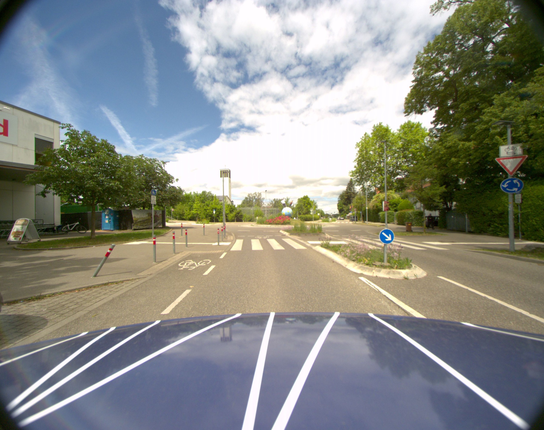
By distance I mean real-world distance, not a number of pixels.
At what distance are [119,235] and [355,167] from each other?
161ft

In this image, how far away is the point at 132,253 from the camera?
8609 millimetres

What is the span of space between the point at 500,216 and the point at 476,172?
589 centimetres

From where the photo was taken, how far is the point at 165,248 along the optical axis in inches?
391

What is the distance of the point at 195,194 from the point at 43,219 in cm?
4200

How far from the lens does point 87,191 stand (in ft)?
34.8

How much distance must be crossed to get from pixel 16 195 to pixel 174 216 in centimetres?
3595

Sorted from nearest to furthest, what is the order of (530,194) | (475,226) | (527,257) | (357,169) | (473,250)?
(527,257) < (473,250) < (530,194) < (475,226) < (357,169)

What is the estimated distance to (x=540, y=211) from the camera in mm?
10553

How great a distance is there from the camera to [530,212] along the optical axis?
11076 millimetres

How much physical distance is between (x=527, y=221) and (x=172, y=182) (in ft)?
95.9

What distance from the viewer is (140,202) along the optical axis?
58.1 ft

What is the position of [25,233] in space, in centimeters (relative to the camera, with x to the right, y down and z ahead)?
(-1381, 93, 1066)

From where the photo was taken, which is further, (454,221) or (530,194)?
(454,221)

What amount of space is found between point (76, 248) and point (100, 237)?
4561 millimetres

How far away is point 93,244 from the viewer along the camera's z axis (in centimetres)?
1075

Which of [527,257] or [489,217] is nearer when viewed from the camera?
[527,257]

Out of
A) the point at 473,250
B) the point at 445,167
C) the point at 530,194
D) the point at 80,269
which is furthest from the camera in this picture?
the point at 445,167

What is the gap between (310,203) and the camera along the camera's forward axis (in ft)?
229

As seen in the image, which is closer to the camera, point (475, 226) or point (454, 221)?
point (475, 226)

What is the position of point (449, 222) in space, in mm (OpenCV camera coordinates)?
(17415, 570, 18842)

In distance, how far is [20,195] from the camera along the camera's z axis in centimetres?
1549

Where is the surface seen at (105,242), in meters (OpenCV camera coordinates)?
(-9.97, 1.50, 11.37)
